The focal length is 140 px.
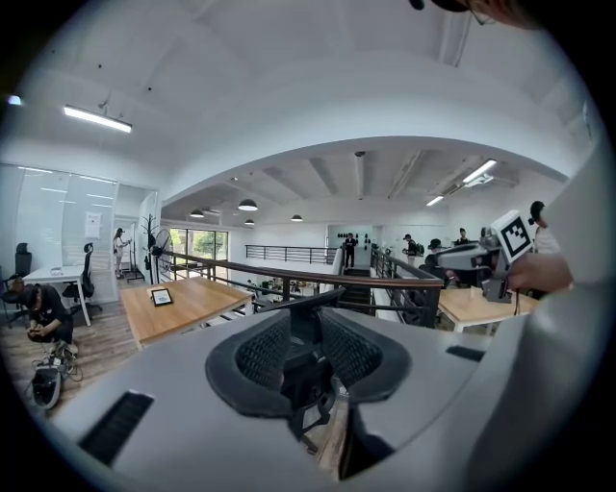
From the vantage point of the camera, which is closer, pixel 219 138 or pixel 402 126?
pixel 402 126

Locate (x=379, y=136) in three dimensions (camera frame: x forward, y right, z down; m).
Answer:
(0.984, 0.607, -0.887)

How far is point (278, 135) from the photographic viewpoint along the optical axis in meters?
1.326

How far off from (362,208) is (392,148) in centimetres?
599.5

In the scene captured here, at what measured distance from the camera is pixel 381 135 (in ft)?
3.186

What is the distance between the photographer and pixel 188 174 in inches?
80.88

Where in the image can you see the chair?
(307,379)

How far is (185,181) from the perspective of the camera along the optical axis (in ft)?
6.840

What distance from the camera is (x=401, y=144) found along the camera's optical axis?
3.334 ft

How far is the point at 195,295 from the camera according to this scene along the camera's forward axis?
109.7 centimetres

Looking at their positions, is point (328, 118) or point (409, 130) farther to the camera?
point (328, 118)

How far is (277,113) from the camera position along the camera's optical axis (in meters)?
1.341

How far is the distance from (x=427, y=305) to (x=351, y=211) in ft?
21.042

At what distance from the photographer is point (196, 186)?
79.36 inches

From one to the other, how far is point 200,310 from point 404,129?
216.0 centimetres

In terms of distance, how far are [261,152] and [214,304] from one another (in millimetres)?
1563

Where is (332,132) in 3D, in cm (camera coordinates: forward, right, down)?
(111.9, 23.0, -100.2)

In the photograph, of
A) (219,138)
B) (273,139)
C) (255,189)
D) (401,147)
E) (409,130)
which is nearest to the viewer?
(409,130)
